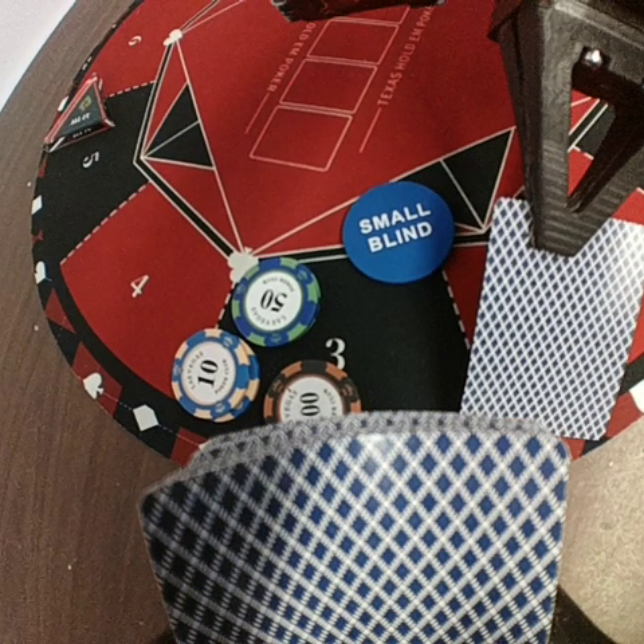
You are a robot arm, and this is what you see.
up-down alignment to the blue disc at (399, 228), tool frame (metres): 0.050 up
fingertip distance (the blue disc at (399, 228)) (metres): 0.139
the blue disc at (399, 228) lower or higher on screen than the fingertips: higher
